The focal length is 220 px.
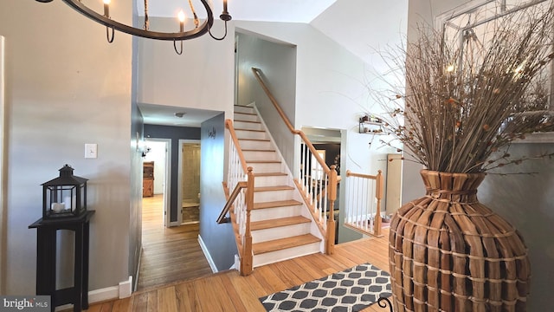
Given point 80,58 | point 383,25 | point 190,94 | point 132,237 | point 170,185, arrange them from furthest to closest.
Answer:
point 170,185 → point 383,25 → point 190,94 → point 132,237 → point 80,58

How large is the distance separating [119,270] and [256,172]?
2140mm

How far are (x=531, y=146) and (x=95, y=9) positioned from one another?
3.14 m

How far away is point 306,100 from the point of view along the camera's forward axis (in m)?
3.76

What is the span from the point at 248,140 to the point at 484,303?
11.7 ft

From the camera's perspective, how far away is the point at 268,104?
437cm

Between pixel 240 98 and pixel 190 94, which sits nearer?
pixel 190 94

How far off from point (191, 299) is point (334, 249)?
5.95ft

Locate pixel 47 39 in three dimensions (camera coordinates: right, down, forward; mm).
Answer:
(-1879, -952, 1816)

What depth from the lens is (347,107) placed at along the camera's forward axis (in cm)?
425

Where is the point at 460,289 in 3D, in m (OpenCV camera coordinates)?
(0.58, 0.42, 0.71)

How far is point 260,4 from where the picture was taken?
2961 mm

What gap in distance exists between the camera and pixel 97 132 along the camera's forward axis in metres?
1.95

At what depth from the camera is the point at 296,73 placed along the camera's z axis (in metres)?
3.65

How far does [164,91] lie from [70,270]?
207cm

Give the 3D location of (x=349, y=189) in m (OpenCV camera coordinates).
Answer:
(1.42, 0.65, 4.35)

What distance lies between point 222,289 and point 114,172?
1.48 metres

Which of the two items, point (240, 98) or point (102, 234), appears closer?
point (102, 234)

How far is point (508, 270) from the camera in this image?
2.27 ft

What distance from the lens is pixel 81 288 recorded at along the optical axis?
1.81m

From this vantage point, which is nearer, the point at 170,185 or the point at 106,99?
the point at 106,99

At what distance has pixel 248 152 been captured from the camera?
3801 mm

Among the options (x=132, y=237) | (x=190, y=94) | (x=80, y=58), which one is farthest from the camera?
(x=190, y=94)
